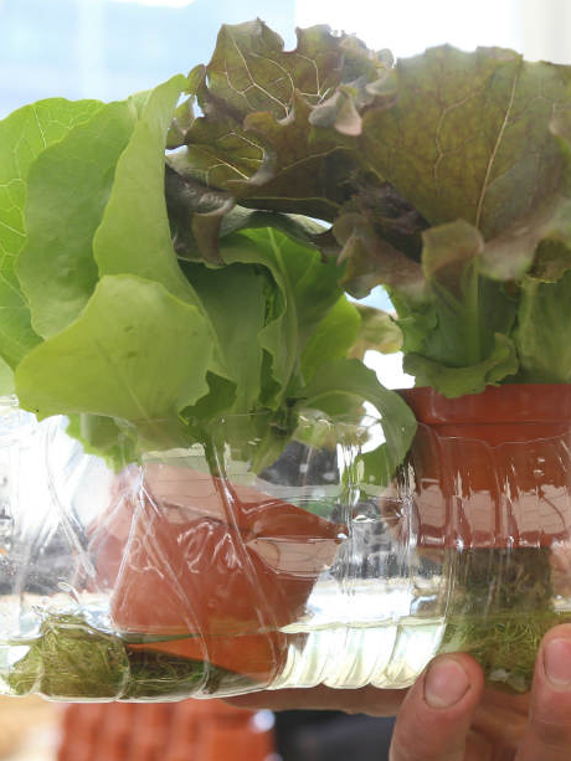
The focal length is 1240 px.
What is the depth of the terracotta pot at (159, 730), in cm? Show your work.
Opposite edges: (156, 704), (156, 751)
Real span: about 4.5 cm
Span in the image = 751 - 704 = 47 px
Distance from the camera = focal length * real span / span in the image = 1240 * 4.5 / 47 = 118.7 cm
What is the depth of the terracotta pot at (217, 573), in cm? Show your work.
Opposite edges: (98, 527), (302, 613)
Real span: about 9.1 cm
Span in the image = sqrt((302 - 98)^2 + (613 - 527)^2) = 221 px
Distance from the camera = focal length * real span / span in the image = 1240 * 9.1 / 221 = 51.1 cm
